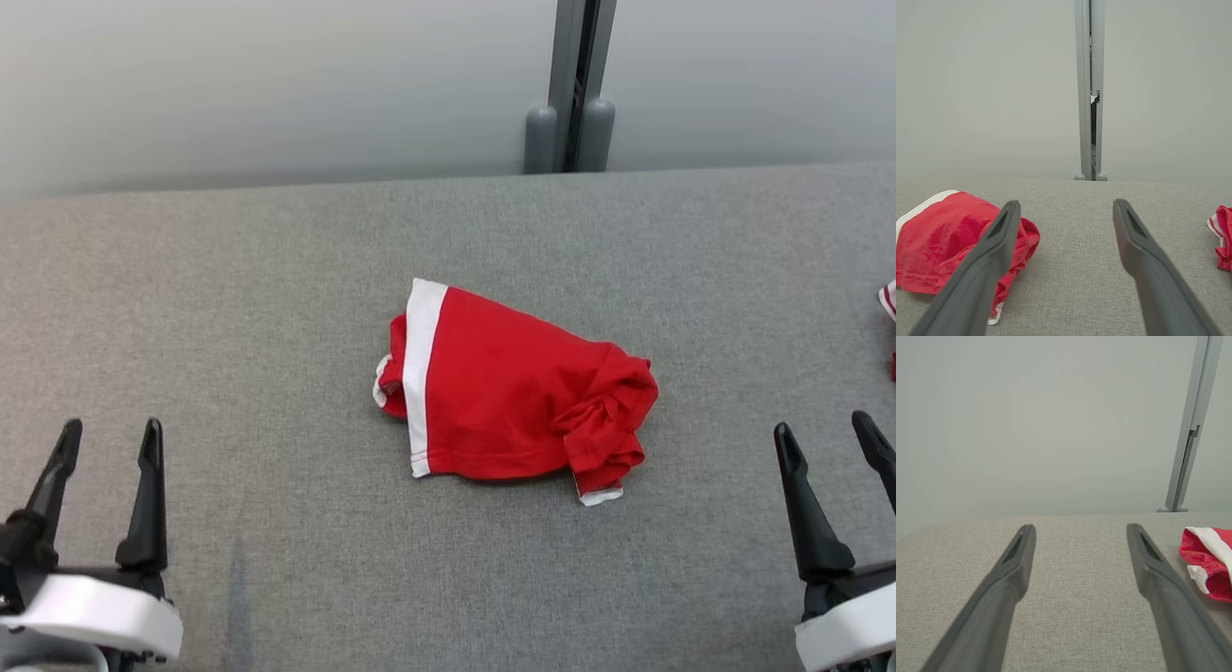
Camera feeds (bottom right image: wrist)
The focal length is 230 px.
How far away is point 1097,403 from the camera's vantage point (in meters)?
0.625

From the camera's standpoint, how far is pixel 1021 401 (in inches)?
24.82

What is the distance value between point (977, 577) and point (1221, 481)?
78.0cm

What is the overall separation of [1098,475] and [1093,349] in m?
0.331

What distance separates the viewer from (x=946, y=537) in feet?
1.373

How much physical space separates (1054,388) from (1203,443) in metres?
0.467

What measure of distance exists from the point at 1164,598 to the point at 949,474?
30.20 inches

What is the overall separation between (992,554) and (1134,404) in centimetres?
53.6

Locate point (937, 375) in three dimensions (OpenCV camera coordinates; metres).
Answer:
(-0.317, -0.322, 0.608)

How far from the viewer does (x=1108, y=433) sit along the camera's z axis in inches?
25.93

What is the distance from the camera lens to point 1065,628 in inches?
8.89

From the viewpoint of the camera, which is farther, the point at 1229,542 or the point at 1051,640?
the point at 1229,542

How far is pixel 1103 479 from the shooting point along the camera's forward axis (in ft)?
2.365

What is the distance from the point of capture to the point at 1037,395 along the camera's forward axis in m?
0.622

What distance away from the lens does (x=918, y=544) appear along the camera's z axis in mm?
411

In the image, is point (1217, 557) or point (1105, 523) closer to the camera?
point (1217, 557)

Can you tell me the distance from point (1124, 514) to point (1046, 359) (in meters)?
0.436

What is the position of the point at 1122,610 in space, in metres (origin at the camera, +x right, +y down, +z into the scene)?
(0.064, 0.117, 0.238)

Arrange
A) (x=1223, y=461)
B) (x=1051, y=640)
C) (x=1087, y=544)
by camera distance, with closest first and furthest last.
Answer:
(x=1051, y=640)
(x=1087, y=544)
(x=1223, y=461)

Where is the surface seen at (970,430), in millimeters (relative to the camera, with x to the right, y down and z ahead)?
(-256, -204, 667)

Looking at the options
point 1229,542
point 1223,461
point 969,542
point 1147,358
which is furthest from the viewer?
point 1223,461

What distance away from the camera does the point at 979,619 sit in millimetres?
61

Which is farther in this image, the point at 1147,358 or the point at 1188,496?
the point at 1188,496
